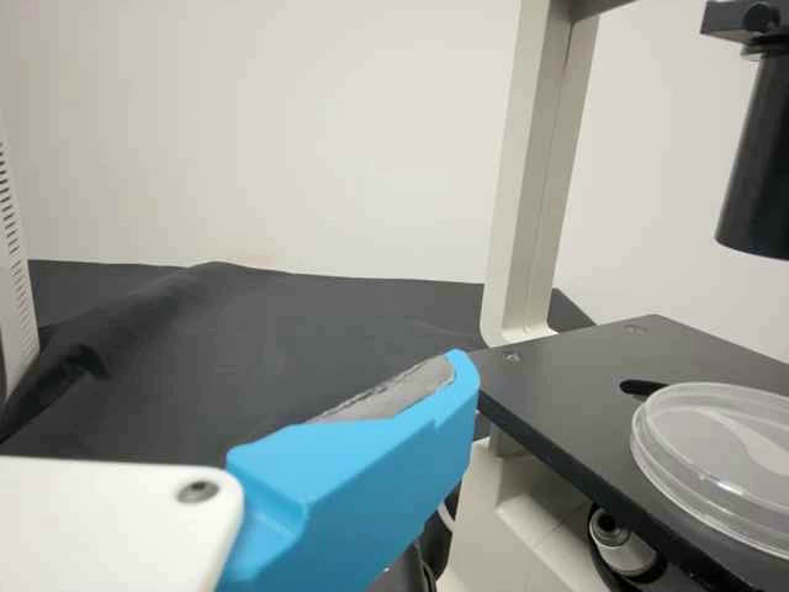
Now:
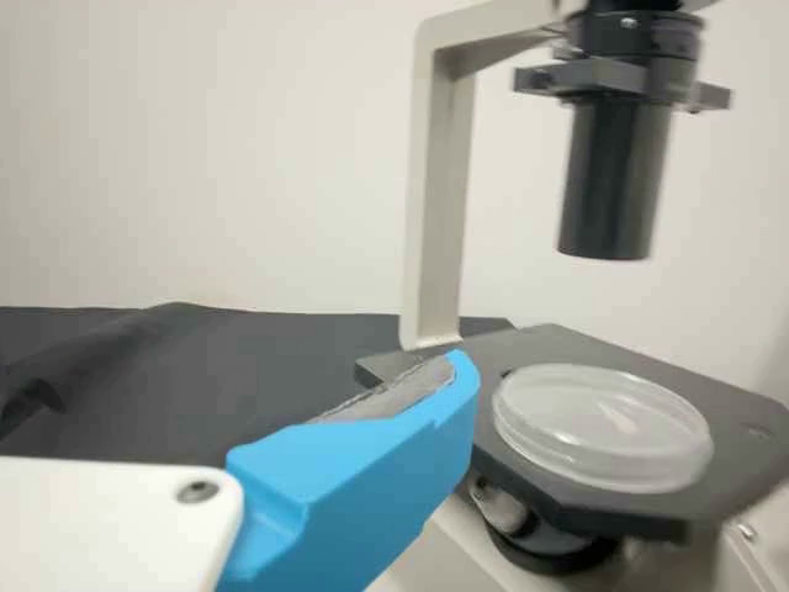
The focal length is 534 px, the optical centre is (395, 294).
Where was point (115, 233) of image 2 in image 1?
[154, 190]
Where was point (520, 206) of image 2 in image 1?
[586, 172]
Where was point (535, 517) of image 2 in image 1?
[664, 561]
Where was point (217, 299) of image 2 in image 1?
[257, 261]
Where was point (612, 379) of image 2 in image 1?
[772, 402]
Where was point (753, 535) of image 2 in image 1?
out of view
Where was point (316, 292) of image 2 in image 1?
[359, 259]
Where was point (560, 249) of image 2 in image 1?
[720, 240]
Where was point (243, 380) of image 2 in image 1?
[288, 351]
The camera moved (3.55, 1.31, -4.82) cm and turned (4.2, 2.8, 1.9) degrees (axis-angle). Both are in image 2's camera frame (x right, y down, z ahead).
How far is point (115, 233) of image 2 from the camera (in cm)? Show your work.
Match in image 1: (154, 190)
Lens distortion: small
With the camera's turn undone = (154, 190) rotated by (-4.2, -2.8, -1.9) degrees = (122, 237)
Shift in x = 122 - 115 = 7 px, too small to triangulate
Depth ~ 99.5 cm
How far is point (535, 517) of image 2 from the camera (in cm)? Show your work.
Match in image 1: (664, 561)
Lens distortion: small
With the camera's turn undone = (664, 561) rotated by (-4.2, -2.8, -1.9) degrees = (651, 596)
Shift in x = 651 - 535 = 116 px
Pixels from centre = 651 - 395 = 256 px
Depth = (focal length * move right - pixels from centre * move ahead) / shift = (534 * 3.55 - 256 * (-4.82)) / 116 = (1895.7 - (-1233.92)) / 116 = 3129.62 / 116 = 27.0 cm
